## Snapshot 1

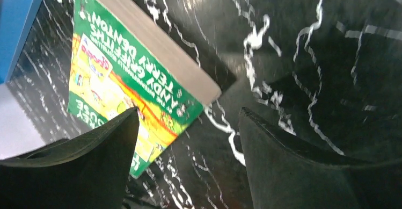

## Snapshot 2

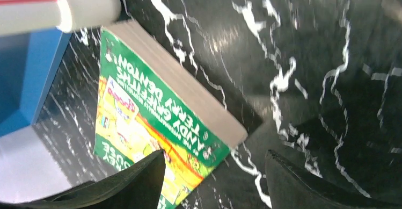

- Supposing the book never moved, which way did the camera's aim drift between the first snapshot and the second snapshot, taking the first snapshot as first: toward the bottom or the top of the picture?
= the top
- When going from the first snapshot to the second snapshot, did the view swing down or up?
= up
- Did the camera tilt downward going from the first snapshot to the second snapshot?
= no
